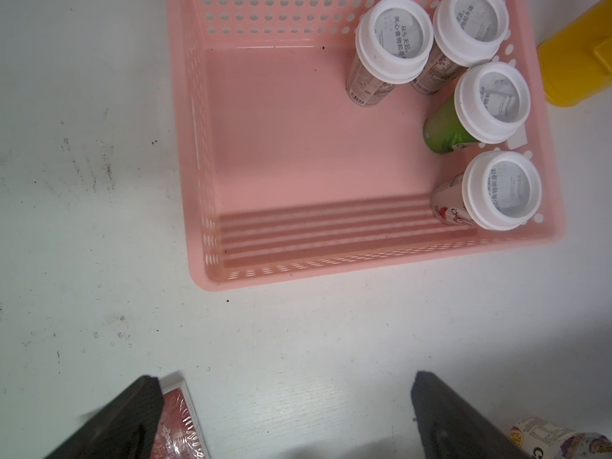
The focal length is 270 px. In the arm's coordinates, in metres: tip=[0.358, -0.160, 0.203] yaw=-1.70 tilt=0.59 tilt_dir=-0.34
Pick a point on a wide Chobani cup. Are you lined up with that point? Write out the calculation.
Wide Chobani cup: at (575, 454)
Where the gripper would land: (263, 305)
Gap right in the picture ≈ 0.301 m
Gap up in the picture ≈ -0.131 m
Picture right, in the arm's axes = (cos(yaw), sin(yaw)) = (cos(-1.70), sin(-1.70)) = (-0.129, -0.992)
Picture up, in the arm's axes = (-sin(yaw), cos(yaw)) = (0.992, -0.129)
Move = gap right * picture right + gap up * picture up = 0.301 * (-0.129, -0.992) + (-0.131) * (0.992, -0.129) = (-0.169, -0.282) m
Target = tip + move = (0.358, -0.160) + (-0.169, -0.282) = (0.189, -0.442) m
Length of the move = sqrt((-0.169)^2 + (-0.282)^2) = 0.329 m
Lined up (within 0.02 m)? 0.329 >= 0.02, so no
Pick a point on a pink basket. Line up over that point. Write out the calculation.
Pink basket: at (310, 174)
Where the gripper would land: (263, 305)
Gap right in the picture ≈ 0.051 m
Gap up in the picture ≈ 0.136 m
Picture right, in the arm's axes = (cos(yaw), sin(yaw)) = (cos(-1.70), sin(-1.70)) = (-0.129, -0.992)
Picture up, in the arm's axes = (-sin(yaw), cos(yaw)) = (0.992, -0.129)
Move = gap right * picture right + gap up * picture up = 0.051 * (-0.129, -0.992) + 0.136 * (0.992, -0.129) = (0.128, -0.068) m
Target = tip + move = (0.358, -0.160) + (0.128, -0.068) = (0.486, -0.228) m
Length of the move = sqrt(0.128^2 + (-0.068)^2) = 0.145 m
Lined up to begin with (within 0.02 m)? 0.145 >= 0.02, so no
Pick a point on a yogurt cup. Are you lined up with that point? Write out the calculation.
Yogurt cup: at (490, 197)
Where the gripper would land: (263, 305)
Gap right in the picture ≈ 0.204 m
Gap up in the picture ≈ 0.098 m
Picture right, in the arm's axes = (cos(yaw), sin(yaw)) = (cos(-1.70), sin(-1.70)) = (-0.129, -0.992)
Picture up, in the arm's axes = (-sin(yaw), cos(yaw)) = (0.992, -0.129)
Move = gap right * picture right + gap up * picture up = 0.204 * (-0.129, -0.992) + 0.098 * (0.992, -0.129) = (0.071, -0.215) m
Target = tip + move = (0.358, -0.160) + (0.071, -0.215) = (0.429, -0.375) m
Length of the move = sqrt(0.071^2 + (-0.215)^2) = 0.226 m
Lined up (within 0.02 m)? 0.226 >= 0.02, so no
